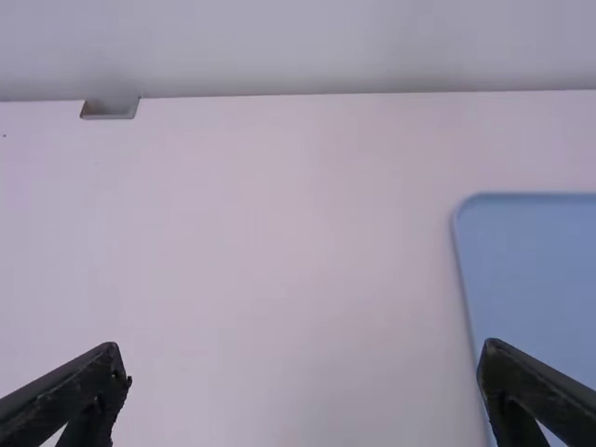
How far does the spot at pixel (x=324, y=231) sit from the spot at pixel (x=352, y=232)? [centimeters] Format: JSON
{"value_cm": 2.5}
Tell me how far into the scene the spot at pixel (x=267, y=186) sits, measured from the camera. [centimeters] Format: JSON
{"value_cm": 35.7}
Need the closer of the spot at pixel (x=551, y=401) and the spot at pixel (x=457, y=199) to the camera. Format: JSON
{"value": "spot at pixel (x=551, y=401)"}
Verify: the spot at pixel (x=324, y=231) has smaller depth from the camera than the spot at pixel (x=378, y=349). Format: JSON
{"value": false}
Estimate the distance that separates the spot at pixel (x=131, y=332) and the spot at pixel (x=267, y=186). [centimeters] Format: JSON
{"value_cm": 17.5}
